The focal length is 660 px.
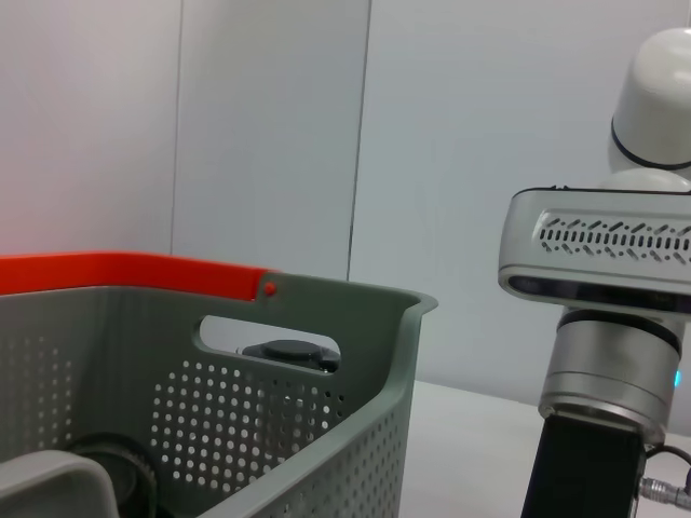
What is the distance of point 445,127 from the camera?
33.54 inches

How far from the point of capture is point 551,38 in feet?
2.60

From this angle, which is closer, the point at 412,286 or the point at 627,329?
the point at 627,329

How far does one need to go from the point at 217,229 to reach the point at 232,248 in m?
0.04

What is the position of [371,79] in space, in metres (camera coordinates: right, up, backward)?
(0.045, 0.246, -0.885)

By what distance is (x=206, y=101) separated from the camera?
0.93 metres

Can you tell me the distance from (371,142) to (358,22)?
0.15 metres

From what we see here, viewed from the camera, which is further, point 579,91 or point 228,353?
point 579,91

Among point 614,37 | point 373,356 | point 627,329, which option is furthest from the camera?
point 614,37

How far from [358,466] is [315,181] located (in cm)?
66.1

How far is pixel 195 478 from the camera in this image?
0.46m

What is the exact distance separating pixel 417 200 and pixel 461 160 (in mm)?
77

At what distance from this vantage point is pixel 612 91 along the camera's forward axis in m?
0.77

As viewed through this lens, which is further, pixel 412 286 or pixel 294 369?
pixel 412 286

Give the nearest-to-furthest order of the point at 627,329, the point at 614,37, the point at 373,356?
the point at 627,329 < the point at 373,356 < the point at 614,37

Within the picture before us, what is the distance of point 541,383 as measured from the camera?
82.4 cm

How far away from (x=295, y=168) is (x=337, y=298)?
0.53 meters

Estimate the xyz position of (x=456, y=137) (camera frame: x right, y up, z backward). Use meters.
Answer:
(0.151, 0.160, -0.847)

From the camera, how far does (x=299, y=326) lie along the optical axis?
0.43 meters

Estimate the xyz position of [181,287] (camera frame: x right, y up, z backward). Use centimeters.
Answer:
(-10.9, -1.8, -46.0)

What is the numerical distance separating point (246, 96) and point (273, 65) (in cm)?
5.8

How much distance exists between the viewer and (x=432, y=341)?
2.876 feet

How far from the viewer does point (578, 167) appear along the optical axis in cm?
79.1
